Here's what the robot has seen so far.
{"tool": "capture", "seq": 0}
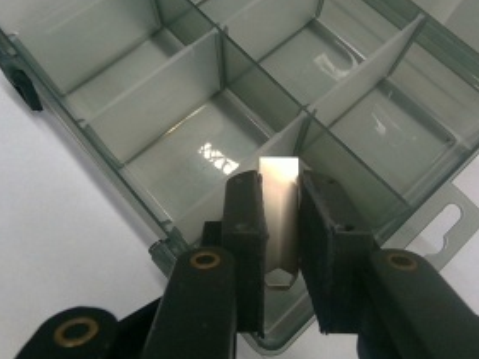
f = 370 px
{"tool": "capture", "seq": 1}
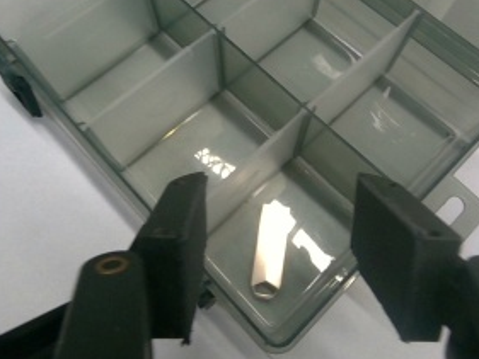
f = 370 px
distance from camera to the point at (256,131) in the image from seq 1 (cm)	17.3
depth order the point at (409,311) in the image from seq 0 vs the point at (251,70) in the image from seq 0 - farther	point at (251,70) in the image from seq 0
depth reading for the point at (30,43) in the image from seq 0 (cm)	14.7
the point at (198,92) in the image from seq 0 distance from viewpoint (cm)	16.6
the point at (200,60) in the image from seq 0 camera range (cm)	14.8
